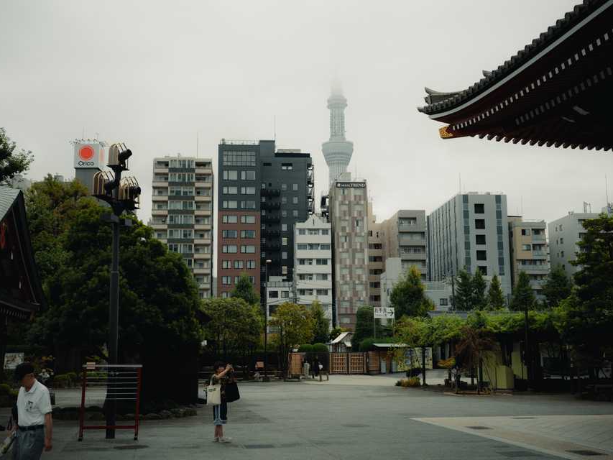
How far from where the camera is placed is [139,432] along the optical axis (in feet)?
54.6

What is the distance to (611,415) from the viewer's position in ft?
67.9

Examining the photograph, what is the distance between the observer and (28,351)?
43556 millimetres

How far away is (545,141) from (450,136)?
1.88m

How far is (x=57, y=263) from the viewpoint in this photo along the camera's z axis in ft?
104

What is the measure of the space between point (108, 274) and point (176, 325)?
2.55 meters

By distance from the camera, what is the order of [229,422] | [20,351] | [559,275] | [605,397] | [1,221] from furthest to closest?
[559,275], [20,351], [605,397], [229,422], [1,221]

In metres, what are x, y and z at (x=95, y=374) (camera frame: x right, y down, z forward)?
(-13.68, 9.36, 43.14)

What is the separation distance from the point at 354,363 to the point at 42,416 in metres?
52.5

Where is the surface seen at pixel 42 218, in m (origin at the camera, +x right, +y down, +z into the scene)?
(-13.29, -0.60, 33.42)

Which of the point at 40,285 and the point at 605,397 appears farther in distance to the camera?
the point at 605,397

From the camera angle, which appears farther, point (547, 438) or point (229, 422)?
point (229, 422)

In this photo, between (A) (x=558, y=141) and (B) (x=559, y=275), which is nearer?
(A) (x=558, y=141)

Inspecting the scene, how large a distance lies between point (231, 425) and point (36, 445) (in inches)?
428

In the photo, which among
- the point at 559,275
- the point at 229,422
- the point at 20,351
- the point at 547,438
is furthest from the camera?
the point at 559,275

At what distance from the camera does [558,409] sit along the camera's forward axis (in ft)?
76.1

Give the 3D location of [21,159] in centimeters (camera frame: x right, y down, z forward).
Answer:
(-1296, -318, 3010)

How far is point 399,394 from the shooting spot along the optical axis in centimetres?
3146

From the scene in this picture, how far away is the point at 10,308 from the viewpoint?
45.9 ft

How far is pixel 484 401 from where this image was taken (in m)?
27.1

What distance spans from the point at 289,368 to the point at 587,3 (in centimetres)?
4574

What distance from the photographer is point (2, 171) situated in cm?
2982

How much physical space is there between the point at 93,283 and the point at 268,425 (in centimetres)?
663
